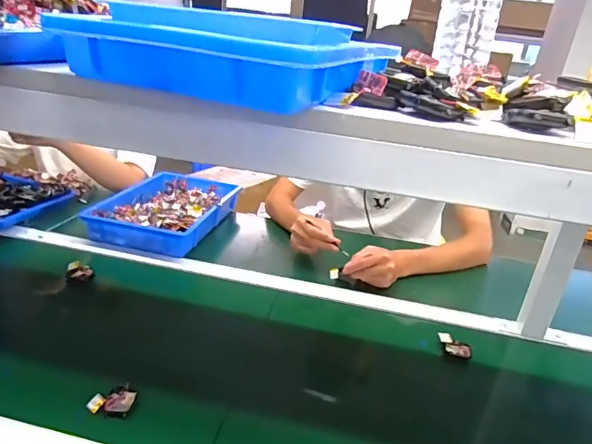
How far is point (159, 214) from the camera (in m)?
1.036
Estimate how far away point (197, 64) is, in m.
0.317
